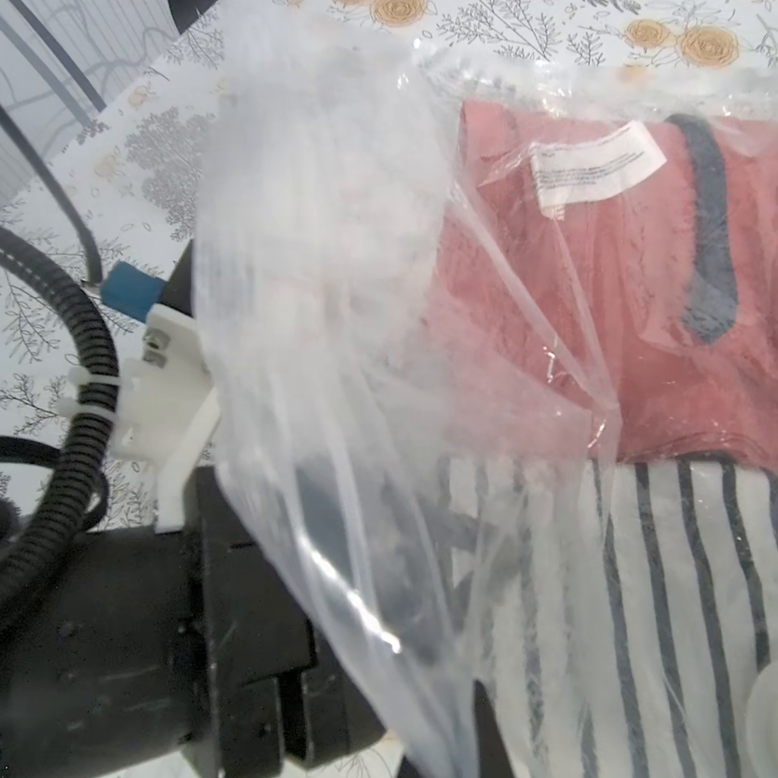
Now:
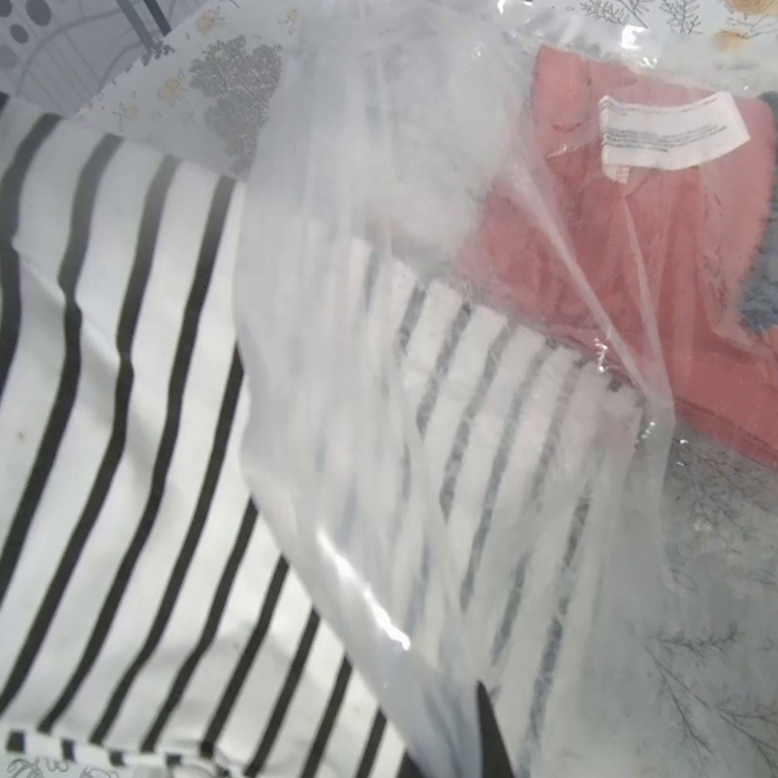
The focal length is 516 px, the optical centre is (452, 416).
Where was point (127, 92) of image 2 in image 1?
[65, 172]
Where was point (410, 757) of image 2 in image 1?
on the gripper
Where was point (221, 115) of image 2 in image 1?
[159, 185]
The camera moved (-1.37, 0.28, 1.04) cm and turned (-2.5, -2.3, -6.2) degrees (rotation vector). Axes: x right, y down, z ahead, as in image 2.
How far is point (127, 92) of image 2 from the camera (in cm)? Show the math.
Same point in image 1: (65, 172)
Lens distortion: small, but non-square pixels can throw off triangulation
Estimated depth ≈ 32.0 cm
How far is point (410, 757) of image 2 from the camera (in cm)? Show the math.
Same point in image 1: it moves with the camera, so can't triangulate
Estimated depth ≈ 7.3 cm
